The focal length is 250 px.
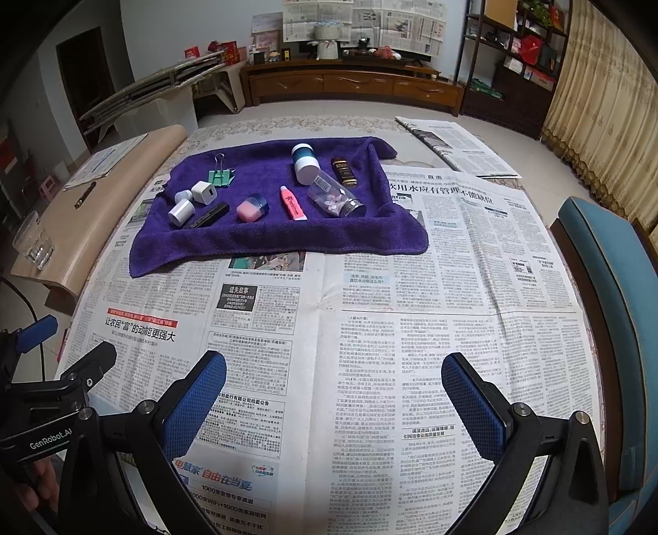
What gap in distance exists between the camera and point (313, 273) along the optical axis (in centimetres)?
27.1

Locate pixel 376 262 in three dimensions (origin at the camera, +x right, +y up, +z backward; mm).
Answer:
(48, 21, -280)

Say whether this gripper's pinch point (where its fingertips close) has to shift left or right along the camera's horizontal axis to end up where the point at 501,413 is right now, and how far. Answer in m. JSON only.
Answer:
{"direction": "right", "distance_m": 0.051}

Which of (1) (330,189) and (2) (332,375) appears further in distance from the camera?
(1) (330,189)

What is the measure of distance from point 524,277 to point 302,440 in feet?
1.06

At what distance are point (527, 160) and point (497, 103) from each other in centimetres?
70.5

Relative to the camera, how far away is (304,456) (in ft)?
0.57

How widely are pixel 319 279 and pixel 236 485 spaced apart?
0.22 metres

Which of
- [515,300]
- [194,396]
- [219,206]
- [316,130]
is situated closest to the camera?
[194,396]

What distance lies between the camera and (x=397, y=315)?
0.804ft

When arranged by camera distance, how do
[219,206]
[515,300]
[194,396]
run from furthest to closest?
[219,206], [515,300], [194,396]

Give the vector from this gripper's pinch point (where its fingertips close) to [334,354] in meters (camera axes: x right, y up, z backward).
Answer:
(-0.001, -0.030, -0.095)

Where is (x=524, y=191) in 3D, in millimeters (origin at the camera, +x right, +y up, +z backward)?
(387, 182, -384)

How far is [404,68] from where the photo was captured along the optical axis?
140.6 centimetres

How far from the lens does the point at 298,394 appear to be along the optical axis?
204 millimetres

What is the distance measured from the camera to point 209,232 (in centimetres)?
25.9

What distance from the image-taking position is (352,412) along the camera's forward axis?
7.70 inches

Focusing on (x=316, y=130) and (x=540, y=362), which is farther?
(x=316, y=130)

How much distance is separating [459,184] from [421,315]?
10.10 inches

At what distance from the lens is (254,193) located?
1.121 ft

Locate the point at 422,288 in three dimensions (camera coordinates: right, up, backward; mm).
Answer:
(95, -8, -261)

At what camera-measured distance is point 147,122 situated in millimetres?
988

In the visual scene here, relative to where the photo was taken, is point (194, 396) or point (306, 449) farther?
point (306, 449)

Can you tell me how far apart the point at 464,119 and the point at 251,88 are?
1823mm

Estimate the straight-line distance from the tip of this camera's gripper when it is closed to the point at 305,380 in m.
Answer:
0.10

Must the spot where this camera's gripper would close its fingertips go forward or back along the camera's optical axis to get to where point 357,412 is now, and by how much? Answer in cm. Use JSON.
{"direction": "forward", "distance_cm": 6.6}

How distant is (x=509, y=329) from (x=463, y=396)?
0.21 m
